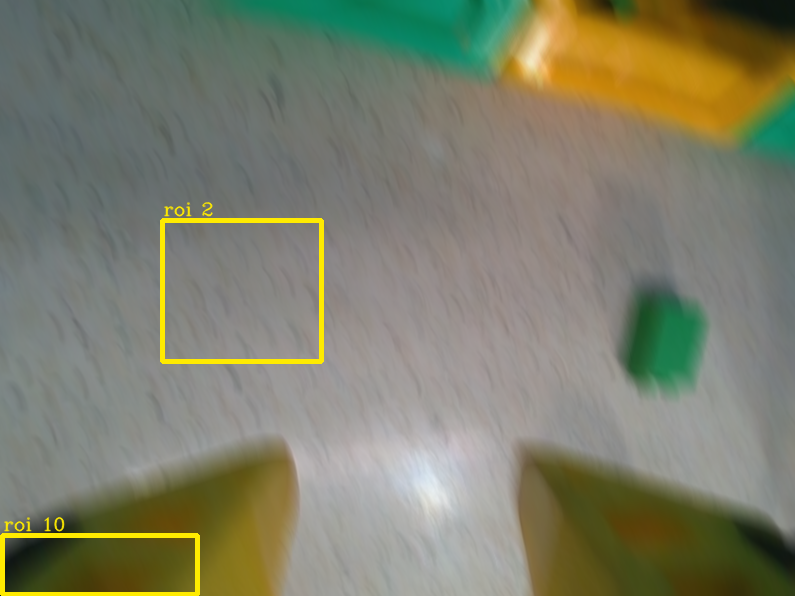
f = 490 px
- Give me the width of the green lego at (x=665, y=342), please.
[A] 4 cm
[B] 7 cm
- A
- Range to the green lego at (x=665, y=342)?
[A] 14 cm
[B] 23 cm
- B
